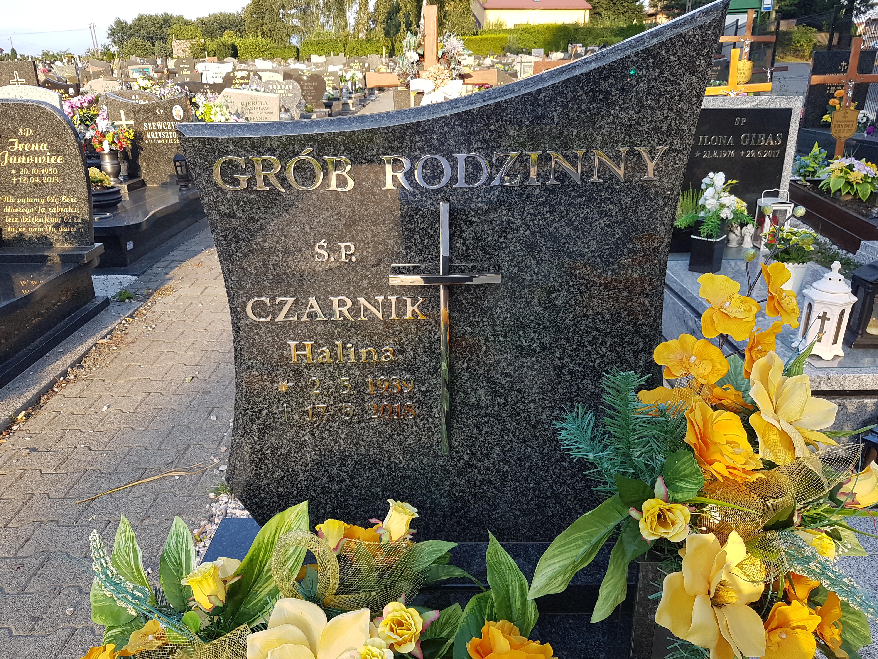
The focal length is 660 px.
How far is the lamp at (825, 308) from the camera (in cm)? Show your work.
Edge pixels: (838, 261), (815, 354)
Actual size ≈ 30.3 cm
Size in pixels = √((838 − 815)² + (354 − 261)²) = 96 px
Distance = focal length × actual size ÷ size in pixels = 660 × 30.3 ÷ 96 = 208.3 cm
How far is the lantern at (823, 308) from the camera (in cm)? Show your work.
Edge pixels: (838, 261), (815, 355)
Actual size ≈ 30.5 cm
Size in pixels = √((838 − 815)² + (355 − 261)²) = 97 px
Distance = focal length × actual size ÷ size in pixels = 660 × 30.5 ÷ 97 = 207.5 cm
